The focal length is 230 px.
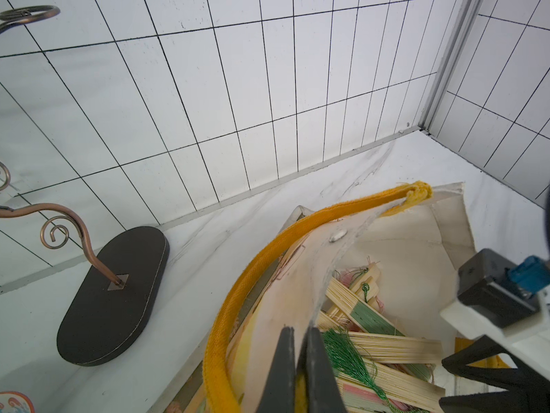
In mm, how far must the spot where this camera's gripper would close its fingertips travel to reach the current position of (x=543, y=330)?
139

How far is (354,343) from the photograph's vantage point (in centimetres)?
26.2

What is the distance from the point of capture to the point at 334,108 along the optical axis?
52.6 centimetres

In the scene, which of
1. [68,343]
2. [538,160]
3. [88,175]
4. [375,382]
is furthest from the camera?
[538,160]

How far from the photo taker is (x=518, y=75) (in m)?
0.473

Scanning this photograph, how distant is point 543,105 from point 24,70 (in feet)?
2.943

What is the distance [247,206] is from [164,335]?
25.7 centimetres

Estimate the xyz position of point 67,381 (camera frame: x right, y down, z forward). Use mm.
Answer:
(-272, 217, 336)

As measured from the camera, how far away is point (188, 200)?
511 millimetres

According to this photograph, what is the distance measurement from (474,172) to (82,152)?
79.0 centimetres

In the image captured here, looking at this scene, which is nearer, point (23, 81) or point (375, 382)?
point (375, 382)

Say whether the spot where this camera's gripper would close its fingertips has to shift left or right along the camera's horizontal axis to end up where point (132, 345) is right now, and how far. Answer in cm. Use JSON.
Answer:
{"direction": "left", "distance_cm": 21.2}

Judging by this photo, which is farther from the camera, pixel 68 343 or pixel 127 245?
pixel 127 245

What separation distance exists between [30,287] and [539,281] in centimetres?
64.9

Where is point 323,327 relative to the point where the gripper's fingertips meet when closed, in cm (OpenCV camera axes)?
(5.3, 9.4, 19.5)

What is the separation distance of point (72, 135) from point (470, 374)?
55.1 centimetres

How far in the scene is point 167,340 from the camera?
0.354m

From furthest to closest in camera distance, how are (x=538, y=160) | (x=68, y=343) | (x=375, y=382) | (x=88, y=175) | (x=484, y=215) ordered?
(x=538, y=160) > (x=484, y=215) > (x=88, y=175) > (x=68, y=343) > (x=375, y=382)

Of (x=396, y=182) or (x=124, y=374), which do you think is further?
(x=396, y=182)

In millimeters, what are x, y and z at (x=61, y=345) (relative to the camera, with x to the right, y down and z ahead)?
(-289, 178, 347)

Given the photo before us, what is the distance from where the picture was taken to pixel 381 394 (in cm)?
22.6

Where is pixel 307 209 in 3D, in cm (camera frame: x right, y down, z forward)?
(7.2, 0.6, 48.7)

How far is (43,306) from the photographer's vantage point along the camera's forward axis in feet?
1.347

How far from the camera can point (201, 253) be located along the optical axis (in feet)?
1.460

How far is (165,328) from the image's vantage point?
36.5 centimetres

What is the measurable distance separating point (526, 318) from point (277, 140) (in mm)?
463

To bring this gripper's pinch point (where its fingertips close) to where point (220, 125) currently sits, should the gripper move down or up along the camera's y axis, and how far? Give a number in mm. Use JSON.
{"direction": "up", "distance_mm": 191}
